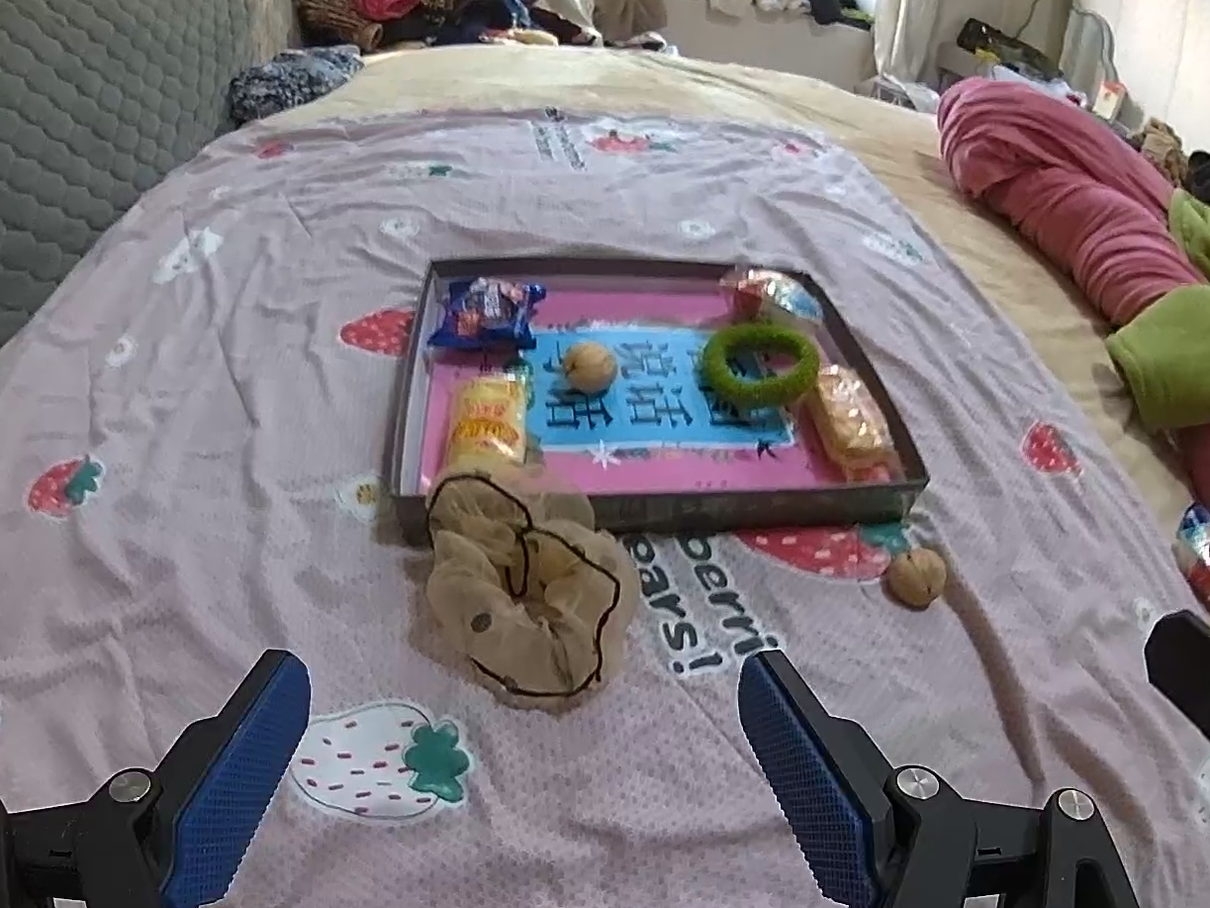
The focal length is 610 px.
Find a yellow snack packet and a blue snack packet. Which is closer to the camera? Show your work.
Yellow snack packet: at (488, 421), depth ≈ 32.3 cm
Blue snack packet: at (485, 310), depth ≈ 39.8 cm
Compare the depths: 32.3 < 39.8
Answer: yellow snack packet
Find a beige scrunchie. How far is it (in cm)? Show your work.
Location: (529, 594)
Opposite edges: (430, 541), (623, 635)
Size in the image = sqrt((623 - 430)^2 + (635 - 541)^2) = 215 px
Real size ≈ 9.2 cm
Depth = focal length * real size / size in the image = 610 * 9.2 / 215 = 26.1 cm
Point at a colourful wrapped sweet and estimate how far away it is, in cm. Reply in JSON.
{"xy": [772, 295], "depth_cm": 38.2}
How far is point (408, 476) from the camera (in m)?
0.320
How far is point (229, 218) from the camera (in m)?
0.544
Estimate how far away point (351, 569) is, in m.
0.294
